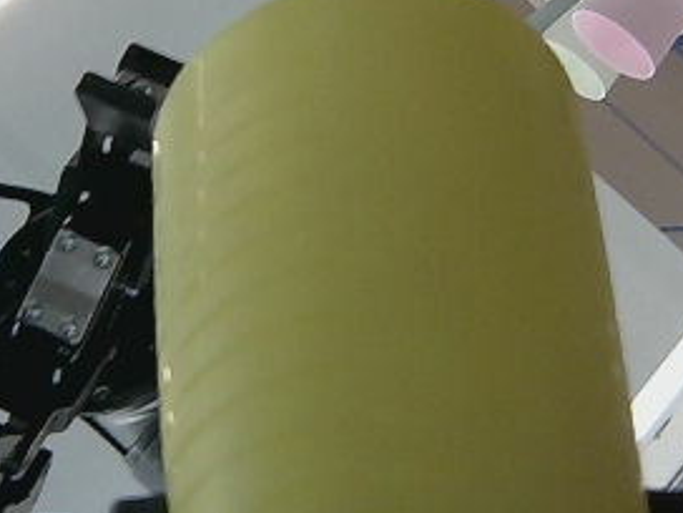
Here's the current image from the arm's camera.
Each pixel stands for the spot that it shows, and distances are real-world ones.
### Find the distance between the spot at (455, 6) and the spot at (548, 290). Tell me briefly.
Somewhere around 1.7 inches.

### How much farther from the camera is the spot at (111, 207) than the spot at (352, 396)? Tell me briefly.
Roughly 10.7 inches.

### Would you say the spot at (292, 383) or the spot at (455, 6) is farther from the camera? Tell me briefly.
Looks like the spot at (455, 6).

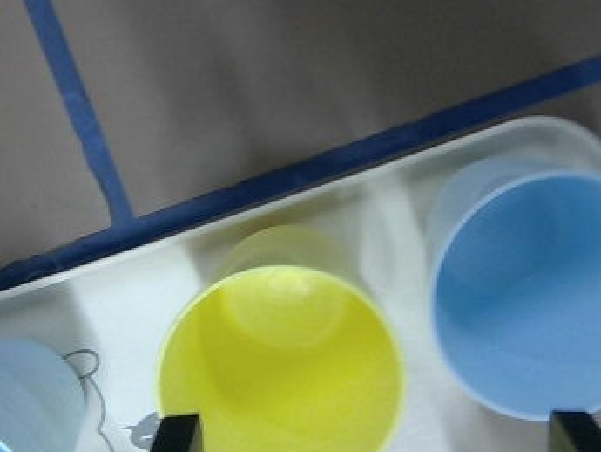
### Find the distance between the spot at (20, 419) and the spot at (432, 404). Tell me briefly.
Somewhere around 6.3 inches.

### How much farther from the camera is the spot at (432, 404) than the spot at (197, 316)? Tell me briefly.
Roughly 1.8 inches.

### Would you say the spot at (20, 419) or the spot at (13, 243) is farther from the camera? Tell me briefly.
Looks like the spot at (13, 243).

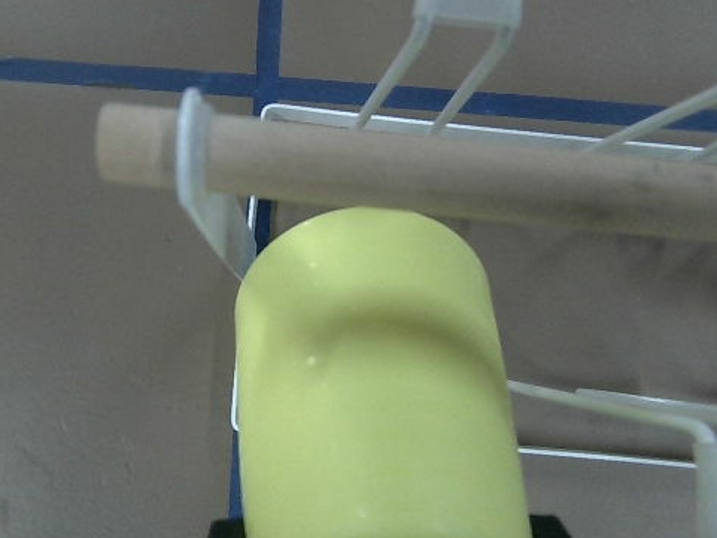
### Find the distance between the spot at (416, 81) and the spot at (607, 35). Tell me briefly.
Somewhere around 3.4 inches.

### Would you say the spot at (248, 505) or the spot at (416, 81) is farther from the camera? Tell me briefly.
Looks like the spot at (416, 81).

